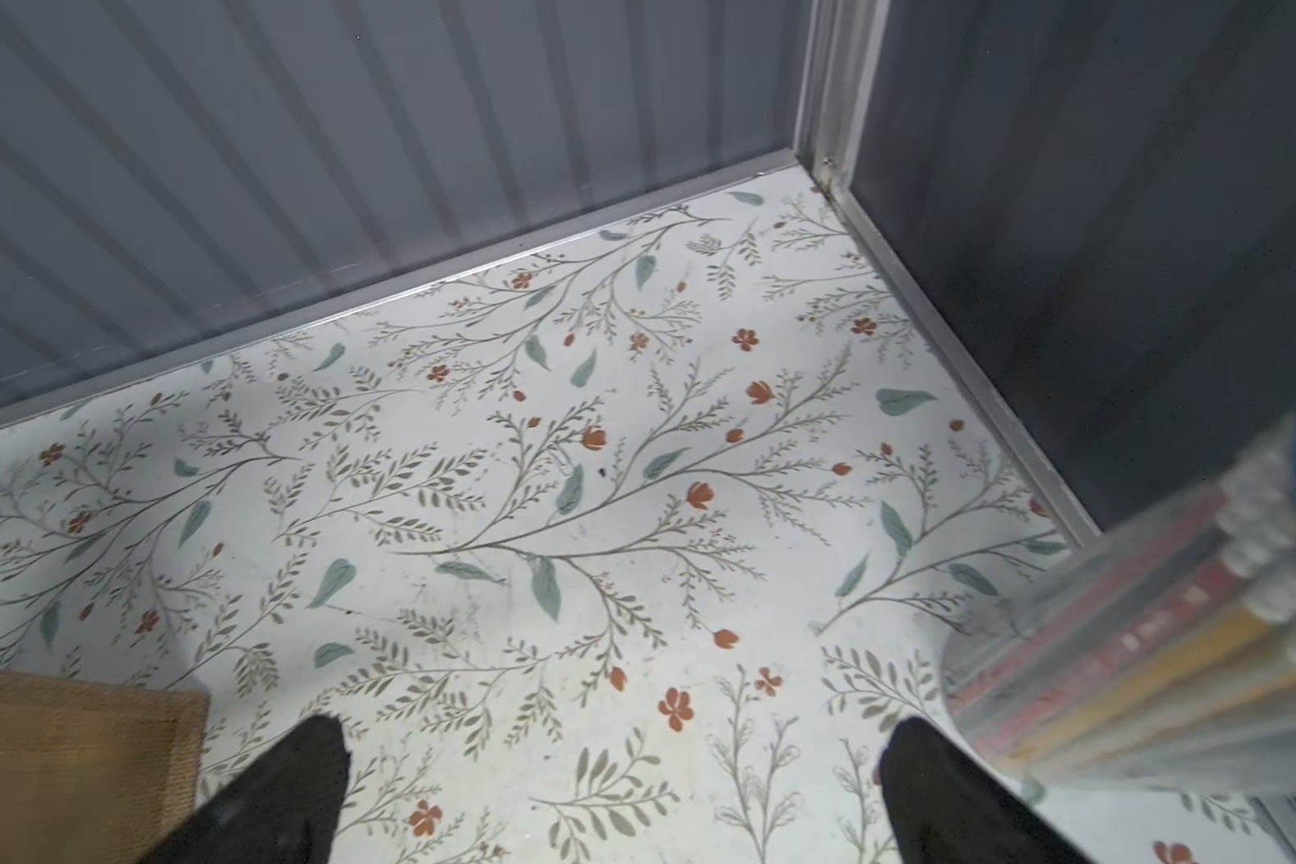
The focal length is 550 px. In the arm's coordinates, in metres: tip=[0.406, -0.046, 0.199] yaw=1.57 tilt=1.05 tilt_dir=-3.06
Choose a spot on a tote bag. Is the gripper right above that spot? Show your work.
Tote bag: at (26, 770)
Going straight down, the gripper lands at: (683, 798)
Error right in the image ≈ -0.266 m
Error up in the image ≈ 0.004 m
Image right, in the arm's axes = (cos(yaw), sin(yaw)) = (cos(1.57), sin(1.57)) = (0.001, 1.000)
Image up, in the arm's axes = (-sin(yaw), cos(yaw)) = (-1.000, 0.001)
Move = error right · image right + error up · image up = -0.266 · (0.001, 1.000) + 0.004 · (-1.000, 0.001) = (-0.004, -0.266) m
New position = tip + move = (0.406, -0.046) + (-0.004, -0.266) = (0.402, -0.312) m
Length of the move = √((-0.004)² + (-0.266)²) = 0.266 m
Lined up (within 0.02 m)? 0.266 ≥ 0.02, so no
